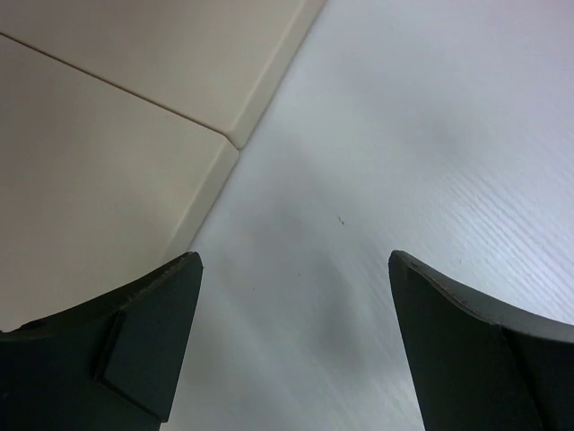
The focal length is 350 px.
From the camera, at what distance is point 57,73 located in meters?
0.219

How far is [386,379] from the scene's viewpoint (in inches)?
7.19

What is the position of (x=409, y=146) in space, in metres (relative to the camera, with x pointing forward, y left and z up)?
(0.205, -0.069, 0.040)

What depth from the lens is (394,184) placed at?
0.661 feet

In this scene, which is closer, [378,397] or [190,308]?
[190,308]

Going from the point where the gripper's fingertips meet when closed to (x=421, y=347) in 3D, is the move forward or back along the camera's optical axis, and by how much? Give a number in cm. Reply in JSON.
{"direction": "back", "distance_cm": 3.9}

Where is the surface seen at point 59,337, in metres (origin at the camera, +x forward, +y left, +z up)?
(0.063, 0.042, -0.022)

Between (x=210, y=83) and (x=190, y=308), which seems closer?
(x=190, y=308)

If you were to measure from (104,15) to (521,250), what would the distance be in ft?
0.943

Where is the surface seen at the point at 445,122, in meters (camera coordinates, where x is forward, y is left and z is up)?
(0.205, -0.090, 0.055)

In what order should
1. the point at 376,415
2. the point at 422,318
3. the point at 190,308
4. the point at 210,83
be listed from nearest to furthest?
the point at 422,318
the point at 190,308
the point at 376,415
the point at 210,83

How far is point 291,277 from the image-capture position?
19.9cm

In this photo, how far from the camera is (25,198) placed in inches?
8.03

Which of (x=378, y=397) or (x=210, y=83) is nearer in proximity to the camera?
(x=378, y=397)

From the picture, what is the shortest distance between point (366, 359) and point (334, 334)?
0.021m

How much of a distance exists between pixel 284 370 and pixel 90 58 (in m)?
0.222

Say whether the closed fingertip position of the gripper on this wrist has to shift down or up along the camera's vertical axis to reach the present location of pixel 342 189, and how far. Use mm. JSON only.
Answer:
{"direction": "up", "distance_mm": 35}

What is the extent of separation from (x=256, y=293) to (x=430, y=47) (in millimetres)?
183

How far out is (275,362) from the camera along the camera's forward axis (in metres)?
0.191

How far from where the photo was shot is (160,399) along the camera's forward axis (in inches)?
4.17

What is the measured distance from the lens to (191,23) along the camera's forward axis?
213 mm

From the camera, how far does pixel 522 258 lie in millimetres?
185

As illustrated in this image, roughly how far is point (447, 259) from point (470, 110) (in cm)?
8.8

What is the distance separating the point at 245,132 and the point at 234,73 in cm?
3.4

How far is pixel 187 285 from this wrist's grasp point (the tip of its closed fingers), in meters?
0.044

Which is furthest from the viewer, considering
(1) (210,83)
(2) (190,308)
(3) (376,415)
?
(1) (210,83)

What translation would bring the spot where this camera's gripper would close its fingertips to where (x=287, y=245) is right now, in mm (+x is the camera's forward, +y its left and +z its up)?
(54, 3, 2)
